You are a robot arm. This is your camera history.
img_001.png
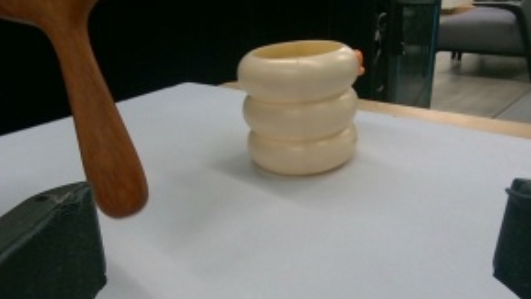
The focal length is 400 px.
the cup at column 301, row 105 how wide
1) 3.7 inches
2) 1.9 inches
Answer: 1
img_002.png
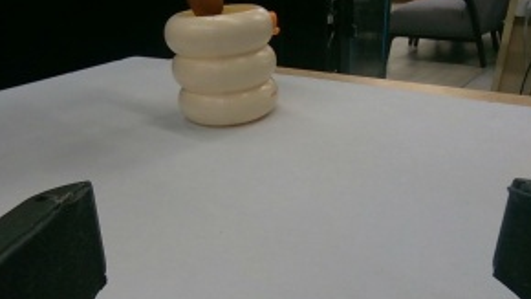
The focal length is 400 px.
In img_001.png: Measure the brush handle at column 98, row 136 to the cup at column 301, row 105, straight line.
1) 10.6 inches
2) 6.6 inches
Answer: 2
